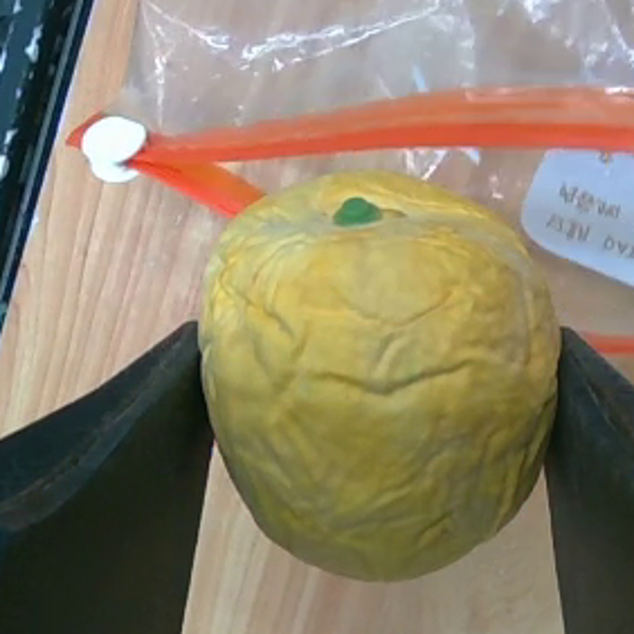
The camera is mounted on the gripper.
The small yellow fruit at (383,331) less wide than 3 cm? no
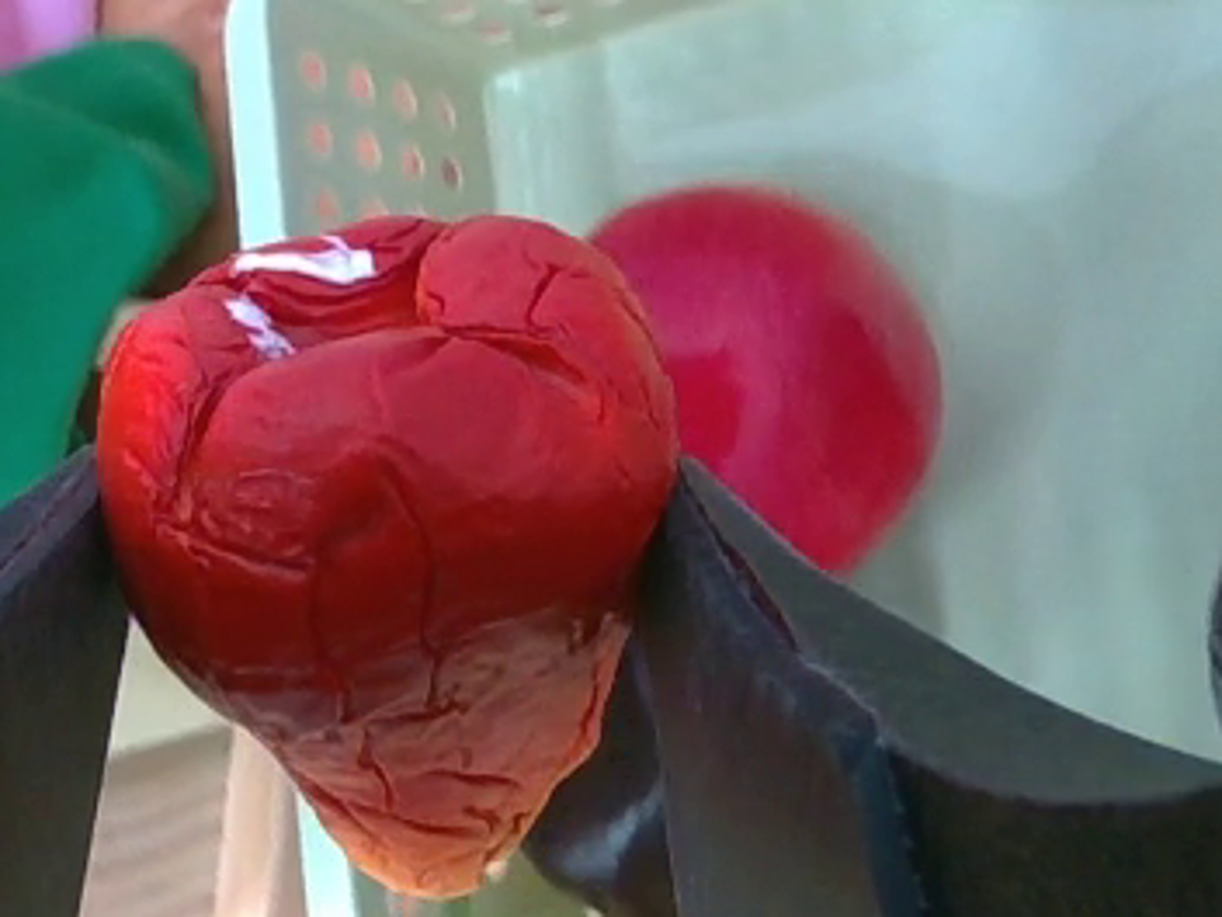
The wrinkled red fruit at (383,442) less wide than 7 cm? yes
